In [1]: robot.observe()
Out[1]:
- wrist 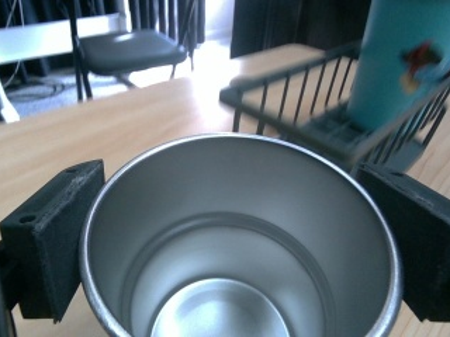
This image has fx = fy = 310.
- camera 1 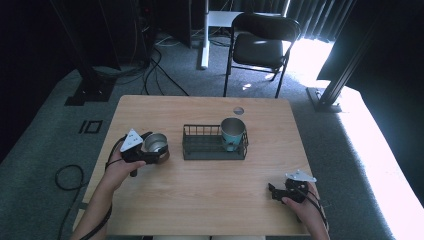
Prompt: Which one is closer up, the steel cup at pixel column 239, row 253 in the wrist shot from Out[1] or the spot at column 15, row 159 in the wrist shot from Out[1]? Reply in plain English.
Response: The steel cup at pixel column 239, row 253 in the wrist shot from Out[1].

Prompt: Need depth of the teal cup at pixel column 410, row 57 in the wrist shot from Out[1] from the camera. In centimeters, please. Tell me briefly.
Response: Estimated at 23.7 cm.

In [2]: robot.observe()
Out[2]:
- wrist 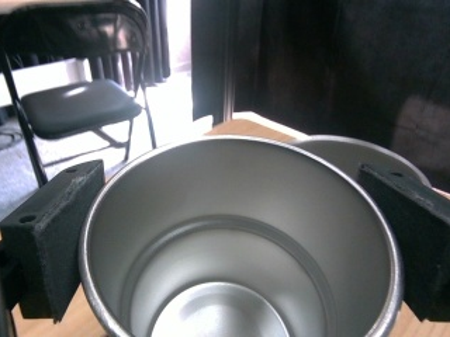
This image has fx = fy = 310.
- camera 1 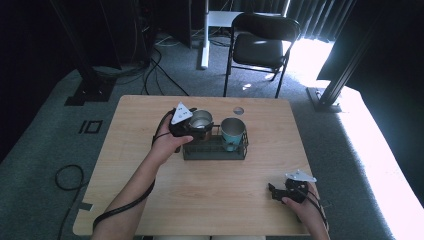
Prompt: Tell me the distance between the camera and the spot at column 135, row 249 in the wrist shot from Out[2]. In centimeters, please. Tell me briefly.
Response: Close to 9.5 cm.

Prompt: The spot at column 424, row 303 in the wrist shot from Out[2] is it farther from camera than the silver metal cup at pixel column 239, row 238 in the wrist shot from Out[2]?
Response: No

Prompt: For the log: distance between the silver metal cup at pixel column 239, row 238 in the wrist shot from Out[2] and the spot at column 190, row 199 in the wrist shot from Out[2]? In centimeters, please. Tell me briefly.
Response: Straight line: 2.7 cm.

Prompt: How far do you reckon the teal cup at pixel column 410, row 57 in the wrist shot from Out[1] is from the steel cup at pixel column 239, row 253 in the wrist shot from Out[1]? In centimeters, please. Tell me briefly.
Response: approx 20.9 cm

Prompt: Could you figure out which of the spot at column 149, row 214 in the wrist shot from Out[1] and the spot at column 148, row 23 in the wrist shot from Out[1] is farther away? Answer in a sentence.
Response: My answer is the spot at column 148, row 23 in the wrist shot from Out[1].

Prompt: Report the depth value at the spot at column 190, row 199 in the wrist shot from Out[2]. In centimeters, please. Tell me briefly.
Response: 10.8 cm, roughly.

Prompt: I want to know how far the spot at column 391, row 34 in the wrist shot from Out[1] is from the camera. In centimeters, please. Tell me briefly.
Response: 23.5 cm.

